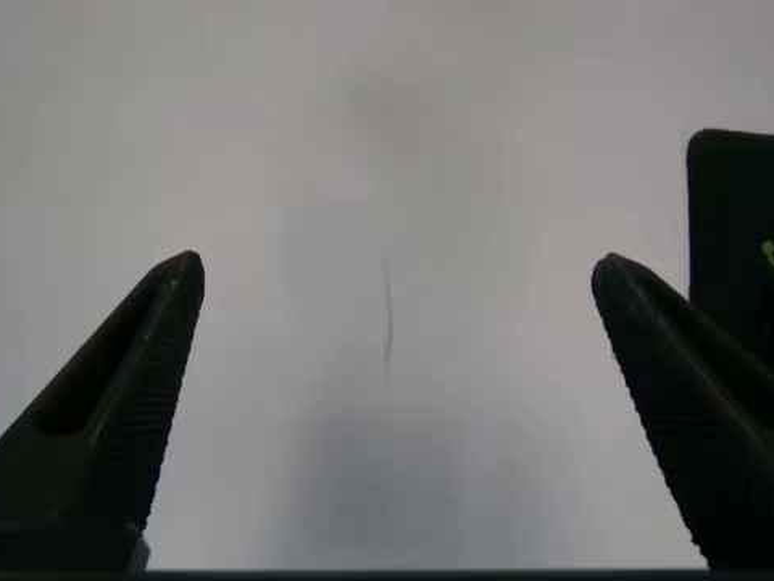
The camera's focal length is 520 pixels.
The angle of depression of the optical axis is 77 deg.
